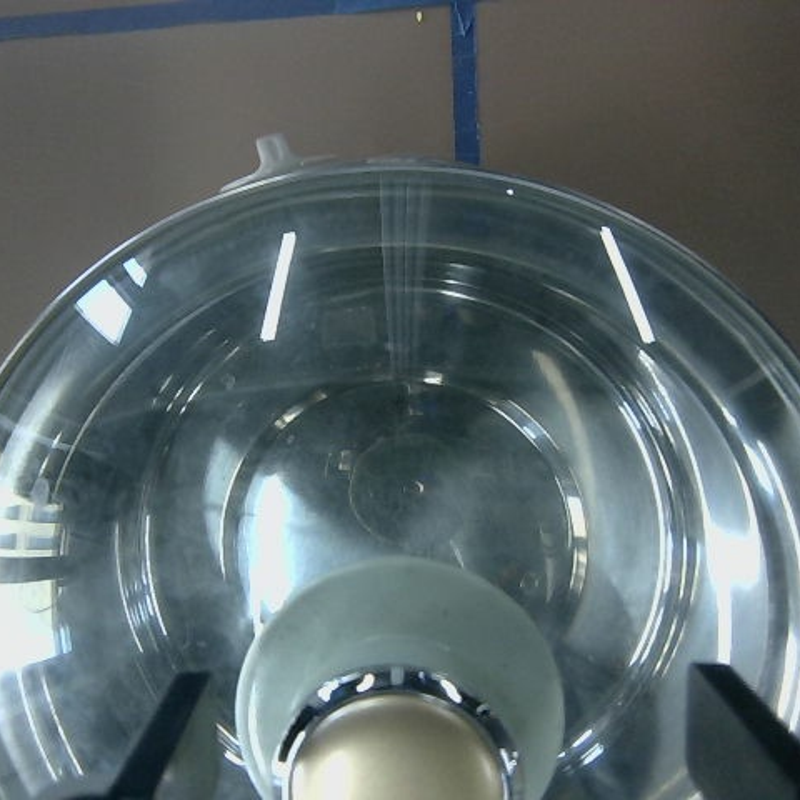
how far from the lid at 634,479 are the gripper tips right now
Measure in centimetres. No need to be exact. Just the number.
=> 11
